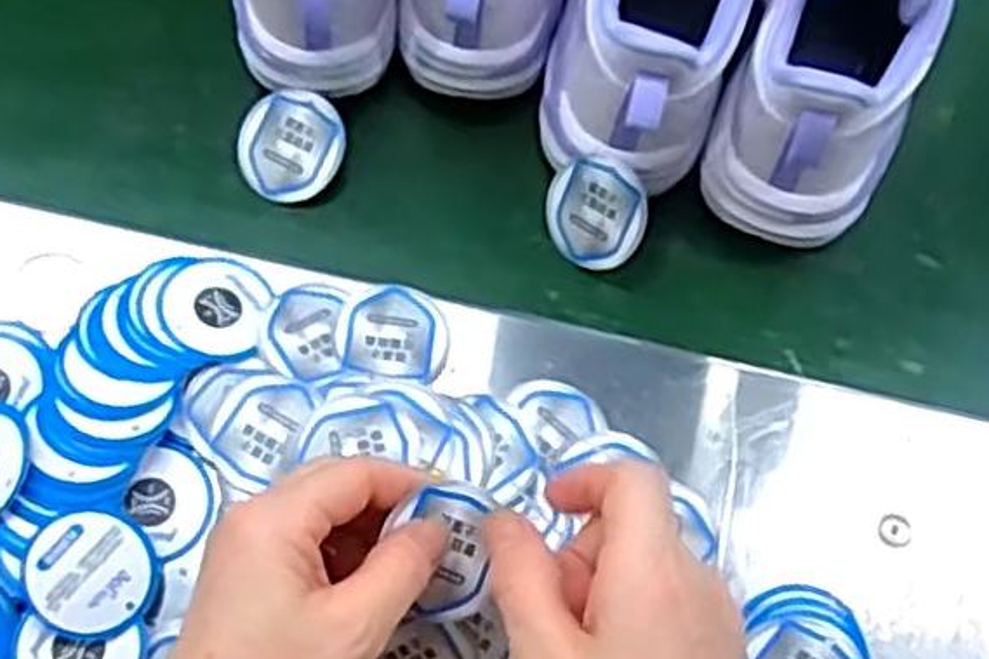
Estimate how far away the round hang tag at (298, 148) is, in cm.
50.8
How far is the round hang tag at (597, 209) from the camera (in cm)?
49.1
